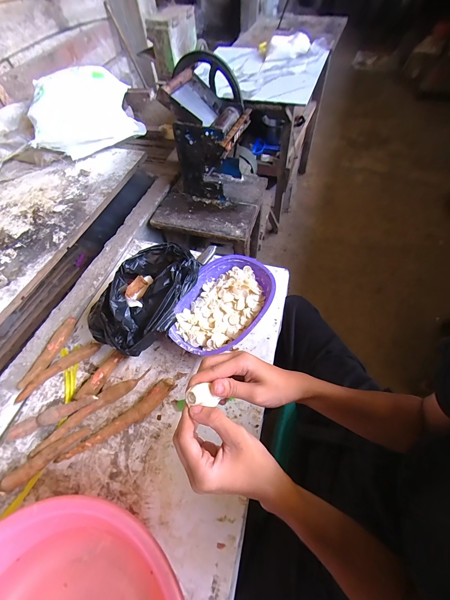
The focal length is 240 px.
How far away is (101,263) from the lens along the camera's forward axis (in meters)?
0.79

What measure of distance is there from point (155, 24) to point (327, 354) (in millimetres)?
1743

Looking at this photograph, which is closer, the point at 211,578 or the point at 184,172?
the point at 211,578

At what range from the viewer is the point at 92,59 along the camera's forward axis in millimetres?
1740

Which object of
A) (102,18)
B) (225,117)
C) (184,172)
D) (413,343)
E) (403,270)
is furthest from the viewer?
(102,18)

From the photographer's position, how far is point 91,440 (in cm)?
50.4

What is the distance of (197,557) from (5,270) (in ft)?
2.96

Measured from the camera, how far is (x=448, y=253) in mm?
1509

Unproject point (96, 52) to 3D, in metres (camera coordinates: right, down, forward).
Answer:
(-0.922, -1.766, 1.761)

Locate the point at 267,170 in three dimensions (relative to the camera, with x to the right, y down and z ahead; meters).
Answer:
(0.228, -0.703, 1.344)

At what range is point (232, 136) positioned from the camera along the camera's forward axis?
73.1 centimetres

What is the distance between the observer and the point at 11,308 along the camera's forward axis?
2.266ft

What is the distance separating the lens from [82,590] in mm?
386

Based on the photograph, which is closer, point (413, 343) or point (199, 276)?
point (199, 276)

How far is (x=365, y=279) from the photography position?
1.50 m

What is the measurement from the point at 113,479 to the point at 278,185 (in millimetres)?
1492

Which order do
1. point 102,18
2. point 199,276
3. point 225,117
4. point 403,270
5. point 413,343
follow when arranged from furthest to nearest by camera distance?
point 102,18, point 403,270, point 413,343, point 225,117, point 199,276

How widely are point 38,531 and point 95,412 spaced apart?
202 mm

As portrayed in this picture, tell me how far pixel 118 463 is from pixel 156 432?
0.301 ft

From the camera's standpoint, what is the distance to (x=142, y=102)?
4.753 ft

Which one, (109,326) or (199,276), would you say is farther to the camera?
(199,276)

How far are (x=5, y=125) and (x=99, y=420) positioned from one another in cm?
162.5

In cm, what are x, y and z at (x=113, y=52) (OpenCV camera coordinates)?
(-87.0, -191.9, 191.9)
